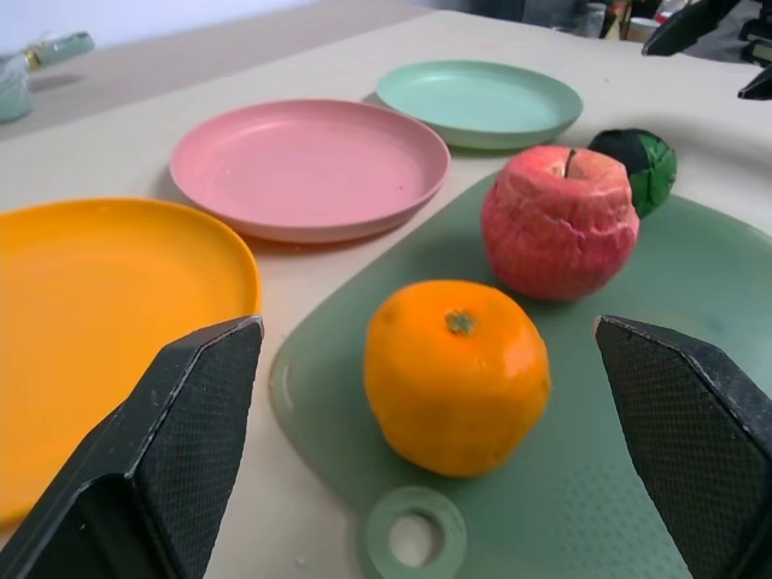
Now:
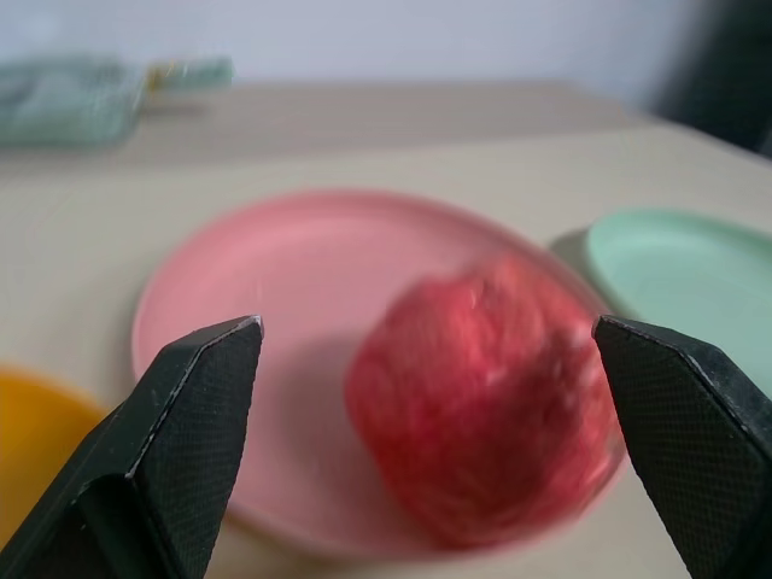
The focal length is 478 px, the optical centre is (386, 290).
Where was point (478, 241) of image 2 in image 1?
[316, 103]
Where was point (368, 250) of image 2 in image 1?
[251, 124]
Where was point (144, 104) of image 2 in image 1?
[31, 81]
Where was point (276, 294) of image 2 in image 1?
[208, 155]
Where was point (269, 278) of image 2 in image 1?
[199, 149]
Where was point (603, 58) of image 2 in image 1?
out of view
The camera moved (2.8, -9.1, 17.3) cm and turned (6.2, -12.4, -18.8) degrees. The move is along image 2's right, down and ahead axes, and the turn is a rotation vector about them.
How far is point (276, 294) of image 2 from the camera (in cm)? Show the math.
Same point in image 1: (208, 155)
Lens distortion: small
With the camera's turn undone = (208, 155) rotated by (-6.2, 12.4, 18.8) degrees = (360, 183)
Shift in y = 183 - 294 = -111 px
Pixels from centre = 183 - 290 = -107 px
Depth = (focal length * move down - pixels from centre * move ahead) / shift = (478 * (-9.1) - (-107) * 17.3) / (-111) = (-4349.8 - (-1851.1)) / (-111) = -2498.7 / (-111) = 22.5 cm
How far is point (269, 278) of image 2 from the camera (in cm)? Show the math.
Same point in image 1: (199, 149)
Lens distortion: small
With the camera's turn undone = (199, 149) rotated by (-6.2, 12.4, 18.8) degrees = (355, 176)
Shift in y = 176 - 278 = -102 px
Pixels from centre = 176 - 290 = -114 px
Depth = (focal length * move down - pixels from centre * move ahead) / shift = (478 * (-9.1) - (-114) * 17.3) / (-102) = (-4349.8 - (-1972.2)) / (-102) = -2377.6 / (-102) = 23.3 cm
